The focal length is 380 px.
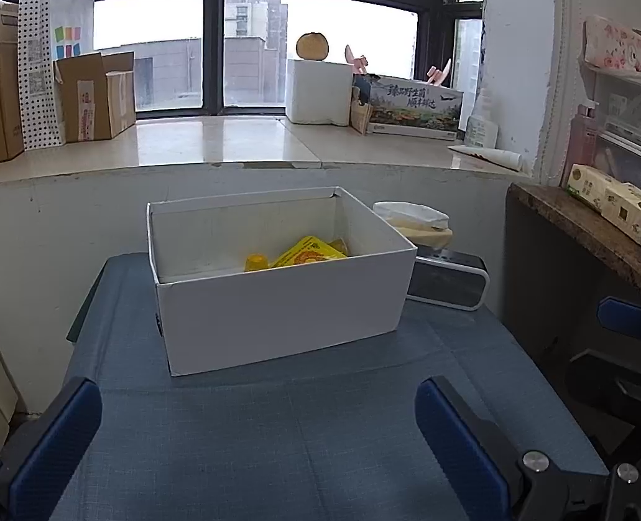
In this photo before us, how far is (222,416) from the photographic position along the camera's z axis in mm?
337

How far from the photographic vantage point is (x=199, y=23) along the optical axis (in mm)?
944

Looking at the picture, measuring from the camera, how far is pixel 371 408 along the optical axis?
36.9 cm

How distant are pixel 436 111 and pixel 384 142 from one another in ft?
0.839

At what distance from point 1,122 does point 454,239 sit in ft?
3.449

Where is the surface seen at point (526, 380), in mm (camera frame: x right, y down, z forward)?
(267, 147, 420)

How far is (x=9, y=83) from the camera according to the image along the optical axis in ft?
1.856

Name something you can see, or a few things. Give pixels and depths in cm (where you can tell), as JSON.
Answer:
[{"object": "blue-grey table", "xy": [268, 492], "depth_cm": 27.5}, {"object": "brown counter", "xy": [610, 236]}, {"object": "small yellow cup", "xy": [256, 262]}, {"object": "white open box", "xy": [281, 302], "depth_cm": 37.8}]

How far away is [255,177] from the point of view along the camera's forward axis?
64.7 centimetres

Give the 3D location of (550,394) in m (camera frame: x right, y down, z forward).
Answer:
(0.297, 0.163, 0.397)

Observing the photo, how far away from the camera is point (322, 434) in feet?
1.100

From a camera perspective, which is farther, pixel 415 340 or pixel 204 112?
pixel 204 112

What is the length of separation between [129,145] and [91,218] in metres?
0.212

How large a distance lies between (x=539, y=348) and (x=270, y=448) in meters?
1.257

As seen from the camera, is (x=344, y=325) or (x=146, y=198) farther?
(x=146, y=198)

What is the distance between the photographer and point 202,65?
1003 millimetres

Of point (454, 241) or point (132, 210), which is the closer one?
point (132, 210)

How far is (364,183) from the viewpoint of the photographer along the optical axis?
710mm
